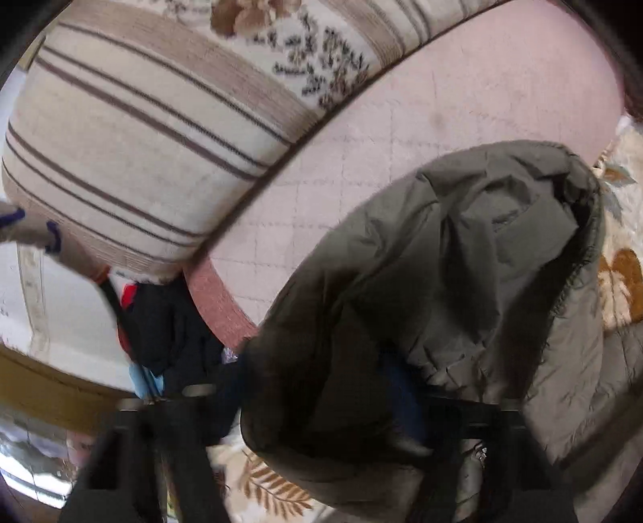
Tell me if pixel (123, 282) is nearer to the camera than 100 centimeters. Answer yes or no.
Answer: yes
Tell me if pixel (417, 262) is nearer to the camera than 30 centimeters. Answer yes or no.
Answer: yes
Tell me if pixel (157, 202) is nearer to the camera than 26 centimeters. Answer yes or no.
Answer: yes
Tell me if pixel (410, 130) is nearer to the camera than 30 centimeters. Answer yes or no.
Answer: yes
Tell me if pixel (198, 319) is nearer to the camera than 17 centimeters. Answer yes or no.
Answer: no
Tell me if pixel (162, 182) is nearer to the camera than 30 centimeters. Answer yes or no.
Answer: yes
What's the distance to pixel (464, 282) from the camera position in centimetres? Roughly is fine.
Answer: 13 centimeters
What's the distance between pixel (162, 182) and pixel (410, 130) in centimetres? Roughly is fine.
Answer: 18 centimeters
